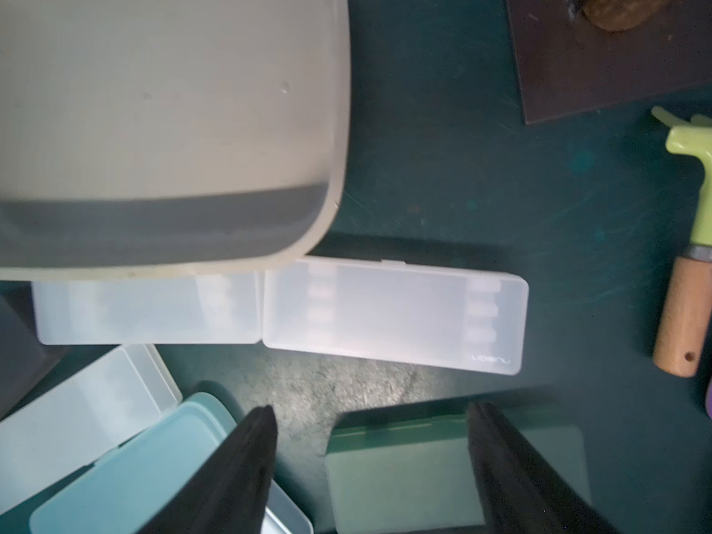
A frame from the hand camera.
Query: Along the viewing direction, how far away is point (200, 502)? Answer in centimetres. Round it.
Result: roughly 7 cm
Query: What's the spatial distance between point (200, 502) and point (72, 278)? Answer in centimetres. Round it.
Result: roughly 22 cm
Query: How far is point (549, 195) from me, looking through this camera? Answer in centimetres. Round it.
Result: roughly 23 cm
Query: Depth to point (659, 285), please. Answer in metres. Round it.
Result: roughly 0.23 m
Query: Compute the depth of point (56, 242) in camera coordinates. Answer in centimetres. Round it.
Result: roughly 27 cm
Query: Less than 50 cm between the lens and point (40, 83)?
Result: yes
